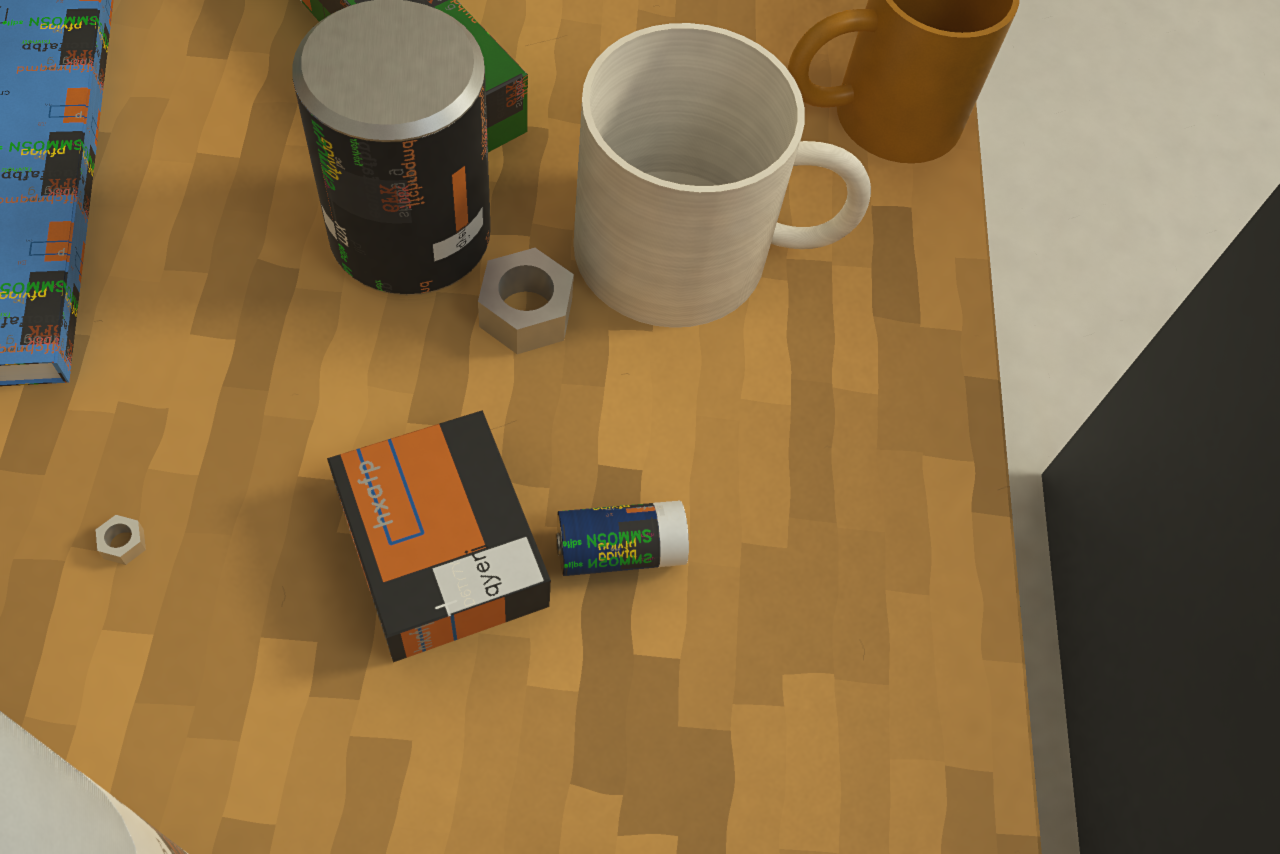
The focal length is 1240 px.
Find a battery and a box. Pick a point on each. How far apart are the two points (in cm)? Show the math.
Battery: pixel (622, 538), depth ≈ 48.5 cm
Box: pixel (440, 534), depth ≈ 47.4 cm
Offset in the image plane ≈ 6.9 cm
Depth offset = 48.5 - 47.4 = 1.1 cm
Total distance = √(offset in the image plane² + depth offset²) = √(6.9² + 1.1²) = 7.0 cm
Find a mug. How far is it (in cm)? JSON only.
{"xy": [907, 71], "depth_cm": 57.3}
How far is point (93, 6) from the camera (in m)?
0.61
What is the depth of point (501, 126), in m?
0.59
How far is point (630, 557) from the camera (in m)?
0.49
